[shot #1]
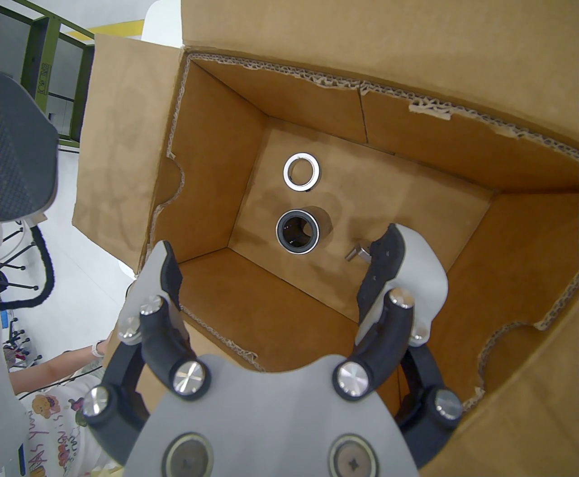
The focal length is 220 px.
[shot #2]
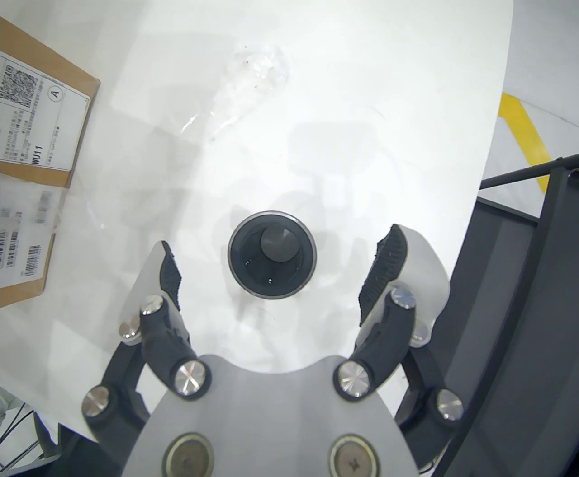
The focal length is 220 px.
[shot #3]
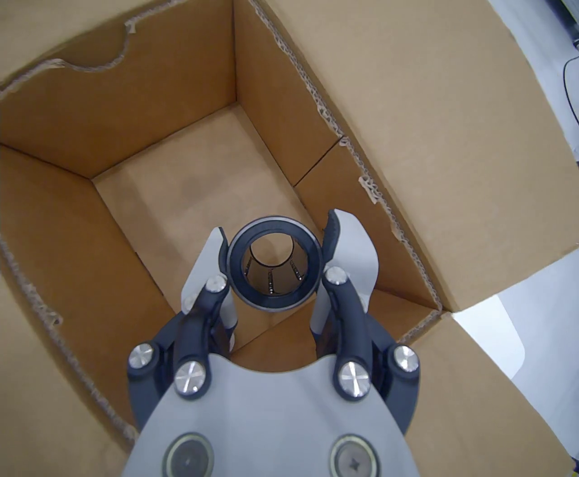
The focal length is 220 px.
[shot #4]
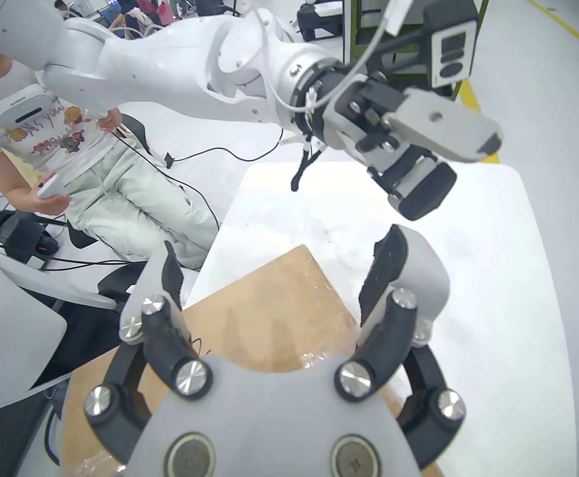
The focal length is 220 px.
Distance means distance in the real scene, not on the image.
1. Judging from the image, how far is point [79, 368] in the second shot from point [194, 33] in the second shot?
Around 0.366m.
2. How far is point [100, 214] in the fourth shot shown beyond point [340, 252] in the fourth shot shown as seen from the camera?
Around 0.355m.
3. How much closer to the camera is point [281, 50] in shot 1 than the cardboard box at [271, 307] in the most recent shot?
0.074m.
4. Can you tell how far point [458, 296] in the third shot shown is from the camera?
Around 0.147m.
